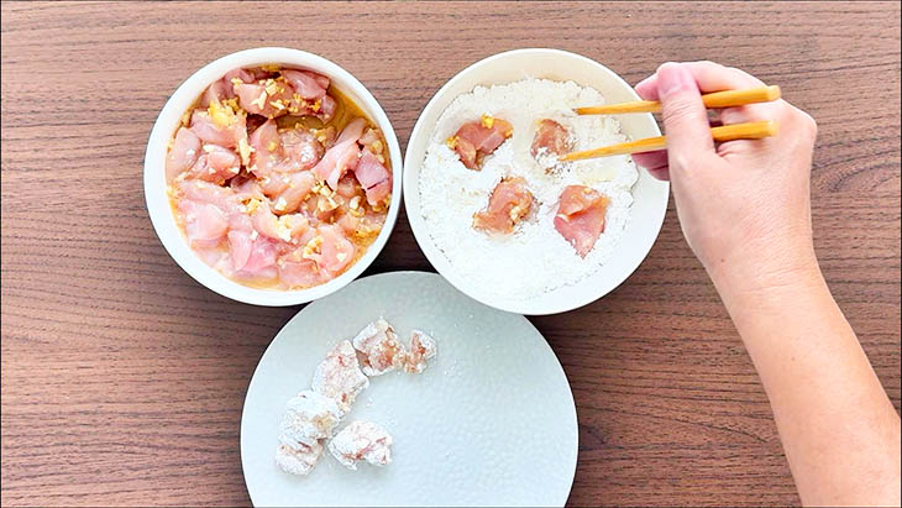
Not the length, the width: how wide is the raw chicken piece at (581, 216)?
Approximately 29 mm
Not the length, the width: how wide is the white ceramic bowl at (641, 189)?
Approximately 159 mm
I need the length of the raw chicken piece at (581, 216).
Approximately 42 mm
